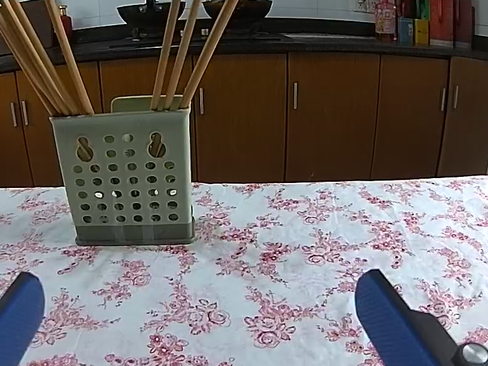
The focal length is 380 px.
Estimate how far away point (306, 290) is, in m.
0.310
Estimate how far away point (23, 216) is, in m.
0.442
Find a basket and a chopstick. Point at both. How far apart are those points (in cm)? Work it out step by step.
Basket: pixel (125, 163), depth ≈ 35.2 cm
Chopstick: pixel (187, 38), depth ≈ 28.8 cm
Difference in the image plane ≈ 11.5 cm
Depth difference = 35.2 − 28.8 = 6.4 cm
Total distance = √(difference in the image plane² + depth difference²) = √(11.5² + 6.4²) = 13.2 cm
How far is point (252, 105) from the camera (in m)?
1.500
